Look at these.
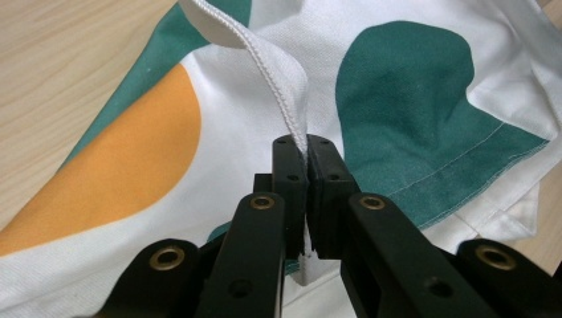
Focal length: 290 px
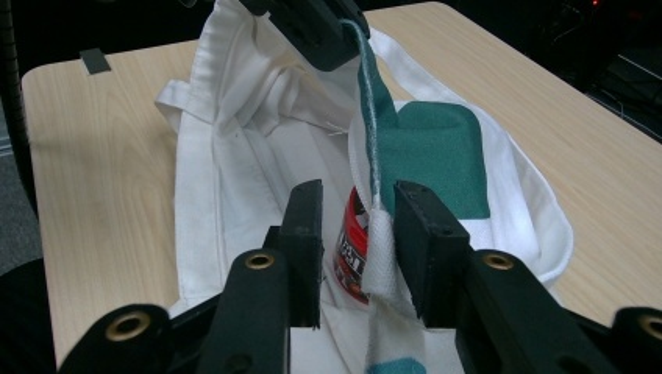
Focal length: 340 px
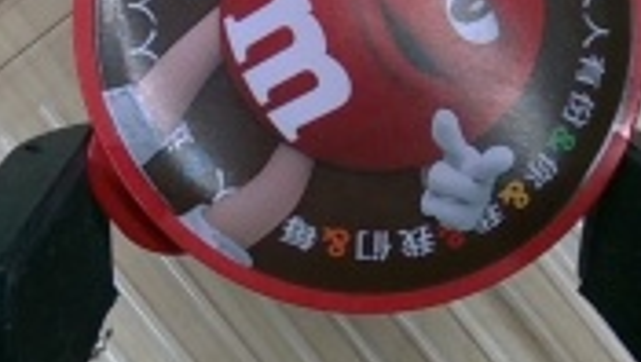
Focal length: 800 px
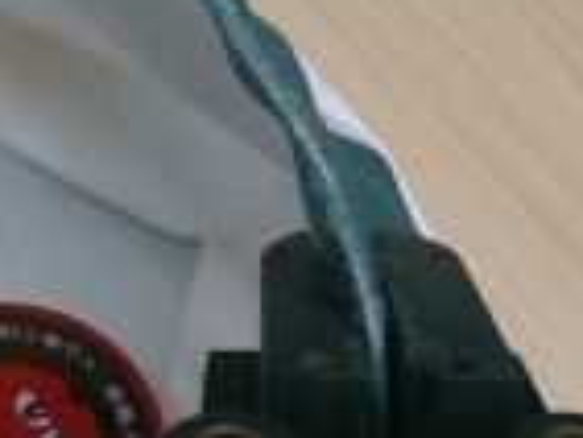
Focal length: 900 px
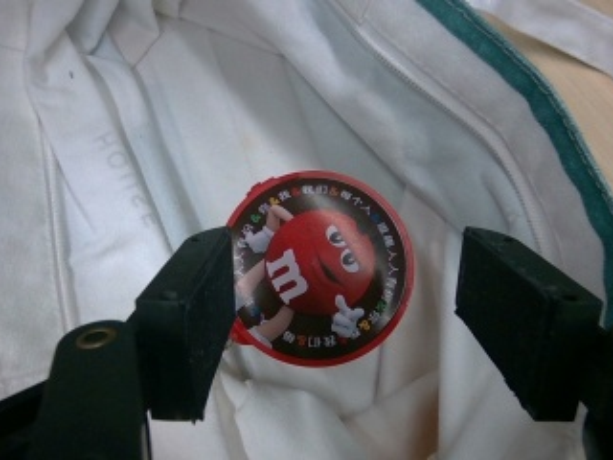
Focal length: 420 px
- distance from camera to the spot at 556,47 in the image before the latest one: 38.5 cm.
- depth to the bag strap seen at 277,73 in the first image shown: 10.7 cm.
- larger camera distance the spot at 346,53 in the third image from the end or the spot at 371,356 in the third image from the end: The spot at 371,356 in the third image from the end.
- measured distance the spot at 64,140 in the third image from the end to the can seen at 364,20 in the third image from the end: 3.8 cm.
